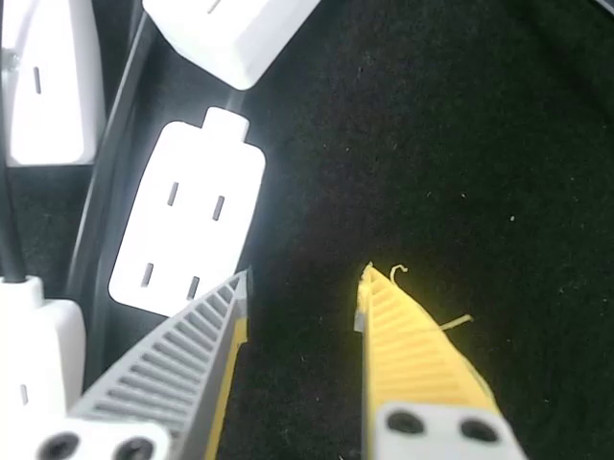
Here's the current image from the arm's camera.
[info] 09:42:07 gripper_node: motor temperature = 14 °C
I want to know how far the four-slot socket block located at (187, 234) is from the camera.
The depth is 0.109 meters.
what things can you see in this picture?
white power outlets, black cord, gripper fingers, dark surface
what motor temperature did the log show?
the log showed a motor temperature of 14 °C.
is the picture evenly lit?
no, the left side looks bright and washed out while the right side is much darker.
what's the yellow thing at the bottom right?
a ridged gripper finger
